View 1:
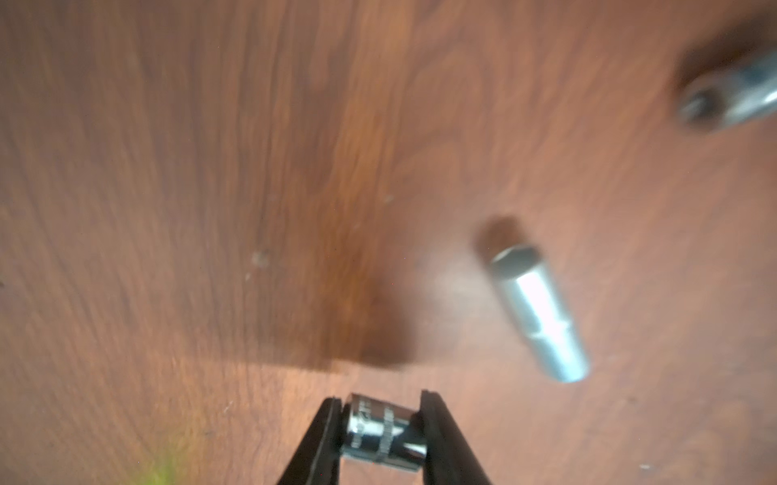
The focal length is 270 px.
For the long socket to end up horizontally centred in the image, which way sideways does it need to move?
left
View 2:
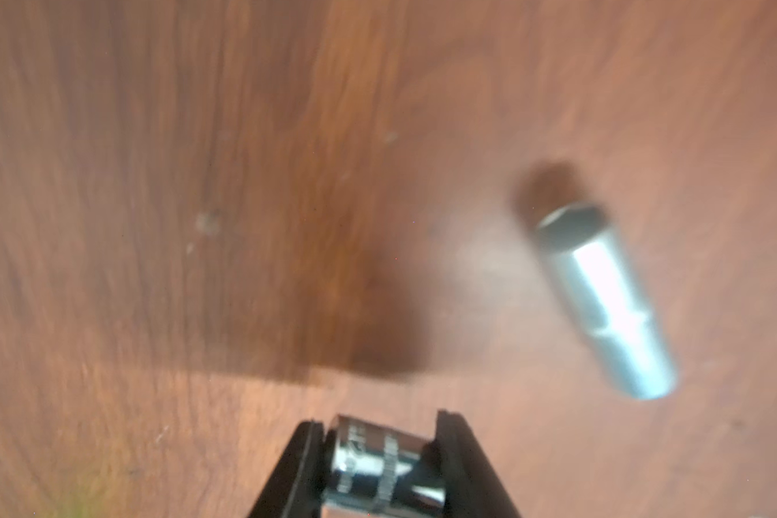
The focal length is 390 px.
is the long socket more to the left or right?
right
